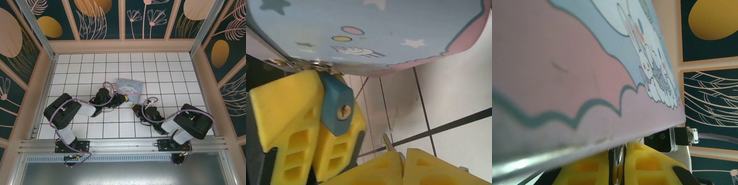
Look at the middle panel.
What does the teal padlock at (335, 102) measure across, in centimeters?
Approximately 1.5 cm.
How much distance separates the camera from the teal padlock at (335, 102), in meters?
The teal padlock at (335, 102) sits about 0.114 m away.
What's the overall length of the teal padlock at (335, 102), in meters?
Maybe 0.029 m.
